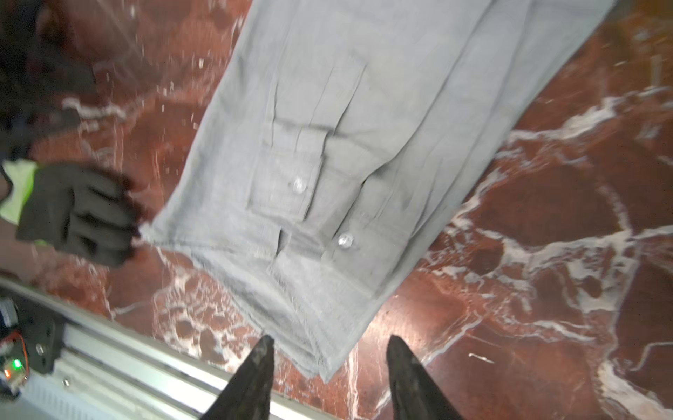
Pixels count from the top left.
### How far does the grey cloth at (370, 101) sit from the gripper fingertips? Use inches.
6.8 inches from the fingertips.

